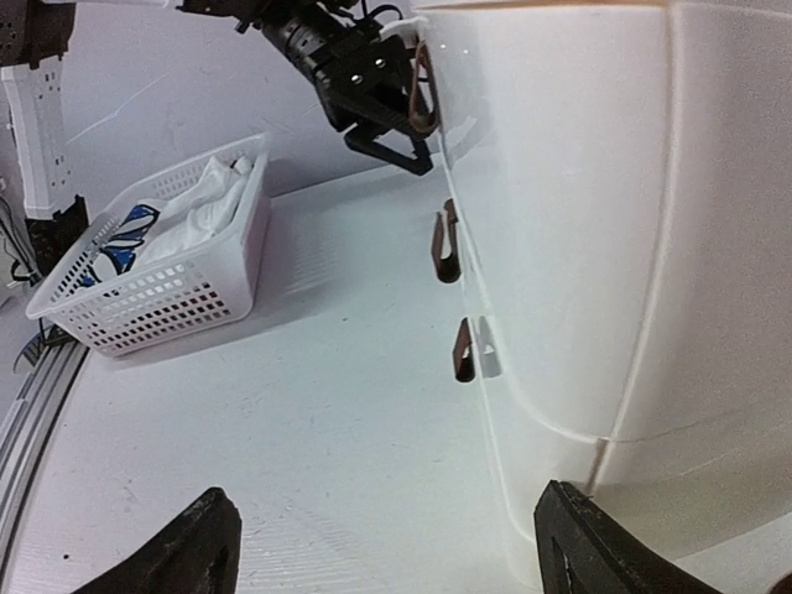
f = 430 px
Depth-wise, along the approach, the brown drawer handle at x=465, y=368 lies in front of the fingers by 17.7 cm.
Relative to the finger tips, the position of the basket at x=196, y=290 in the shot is higher.
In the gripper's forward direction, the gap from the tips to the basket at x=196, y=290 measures 26.2 cm.
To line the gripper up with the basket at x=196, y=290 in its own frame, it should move 17.1 cm to the left and 6.2 cm down.
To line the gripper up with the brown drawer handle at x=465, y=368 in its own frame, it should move 5.4 cm to the right and 8.3 cm down.
